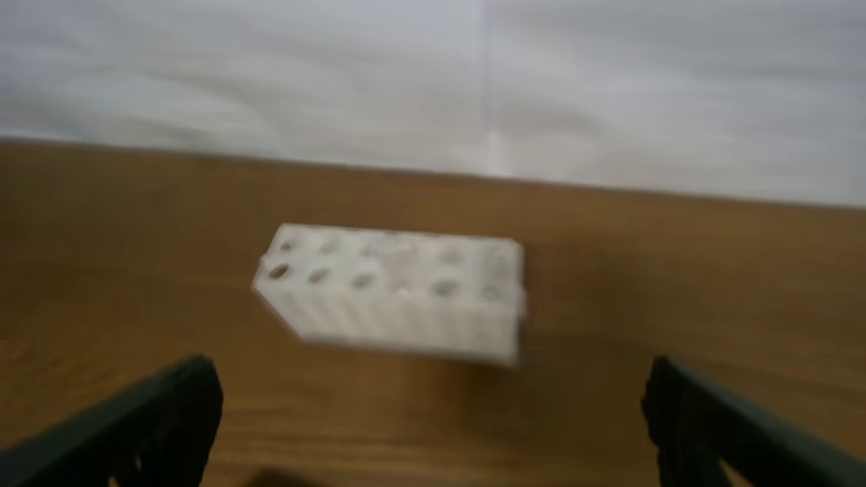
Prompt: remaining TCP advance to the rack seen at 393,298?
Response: 16.8 centimeters.

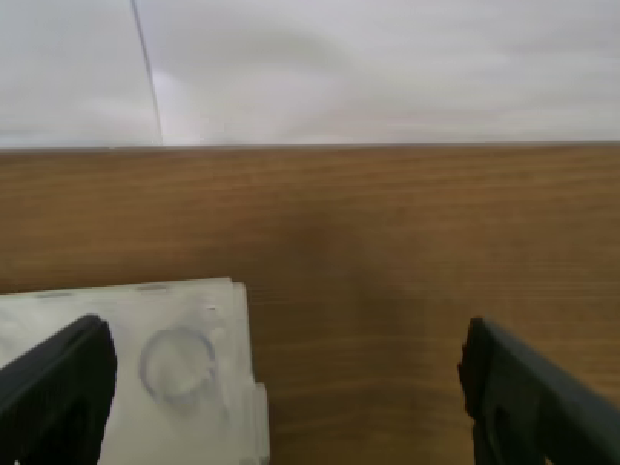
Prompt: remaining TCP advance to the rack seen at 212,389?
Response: 3.0 centimeters.

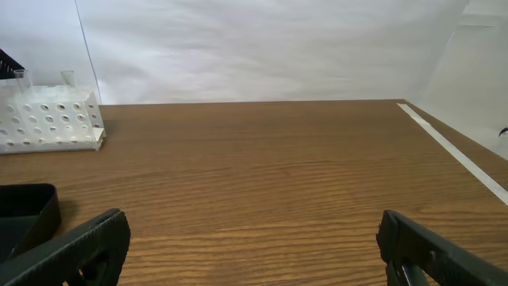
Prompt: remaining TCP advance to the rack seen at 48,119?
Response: 28.0 centimeters.

